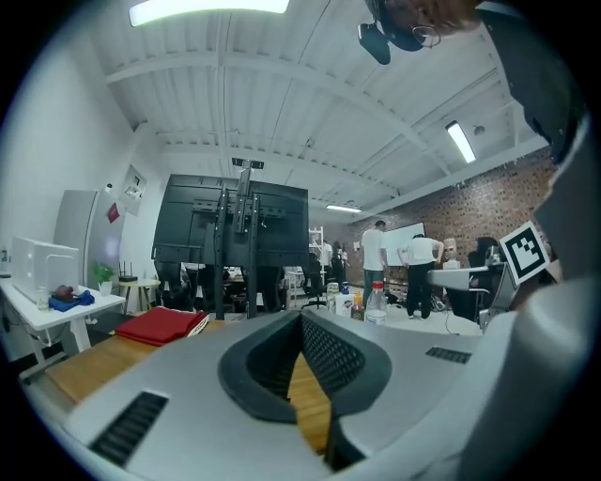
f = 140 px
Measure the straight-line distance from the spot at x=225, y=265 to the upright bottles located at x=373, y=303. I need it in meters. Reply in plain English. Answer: Straight line: 0.91 m.
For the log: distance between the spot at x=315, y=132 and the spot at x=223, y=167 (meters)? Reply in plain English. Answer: Approximately 2.05 m.
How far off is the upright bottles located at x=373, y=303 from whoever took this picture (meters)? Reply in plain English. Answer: 0.39 m from the camera.
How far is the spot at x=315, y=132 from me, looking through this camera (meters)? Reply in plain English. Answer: Its depth is about 1.98 m.
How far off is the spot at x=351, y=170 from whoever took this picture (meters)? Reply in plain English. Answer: The depth is 2.98 m.
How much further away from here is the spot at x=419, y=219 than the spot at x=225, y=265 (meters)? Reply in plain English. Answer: 2.16 m behind.
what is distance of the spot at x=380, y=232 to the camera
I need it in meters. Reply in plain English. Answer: Depth: 2.35 m.
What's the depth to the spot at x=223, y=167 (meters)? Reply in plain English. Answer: About 2.67 m.
